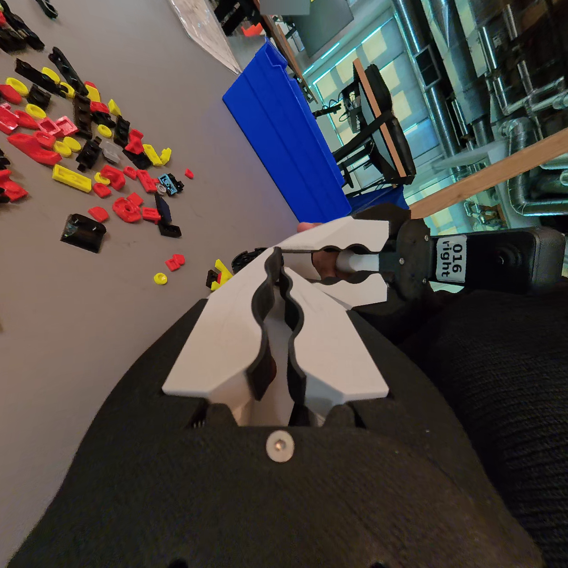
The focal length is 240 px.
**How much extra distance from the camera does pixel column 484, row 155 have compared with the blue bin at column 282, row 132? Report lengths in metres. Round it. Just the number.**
2.9

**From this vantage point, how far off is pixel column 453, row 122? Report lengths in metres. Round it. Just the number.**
4.9

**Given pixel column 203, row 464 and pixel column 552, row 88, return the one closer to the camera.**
pixel column 203, row 464

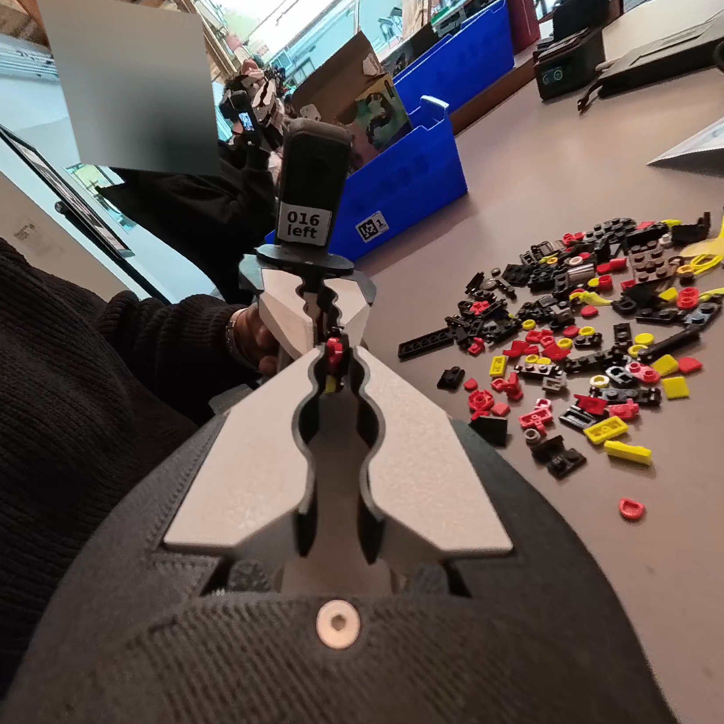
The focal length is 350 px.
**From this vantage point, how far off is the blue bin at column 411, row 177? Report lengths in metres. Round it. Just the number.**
0.5

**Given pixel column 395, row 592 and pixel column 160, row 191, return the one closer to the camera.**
pixel column 395, row 592

